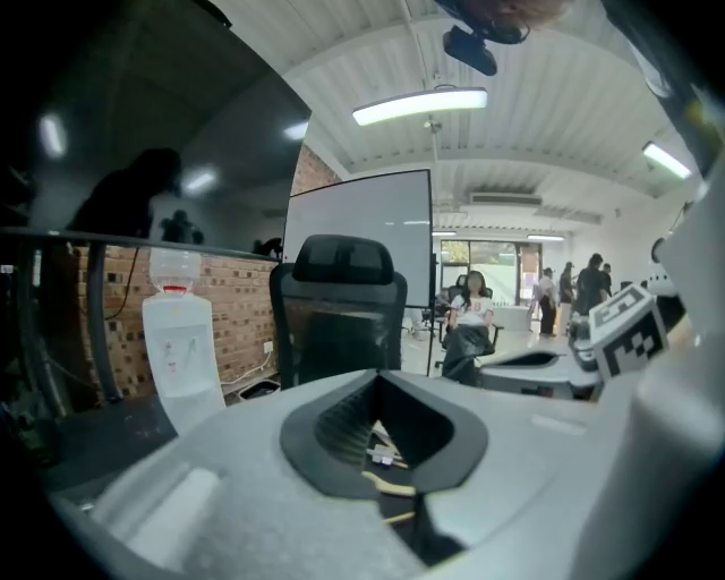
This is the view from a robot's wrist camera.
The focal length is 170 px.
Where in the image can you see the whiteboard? (380, 213)
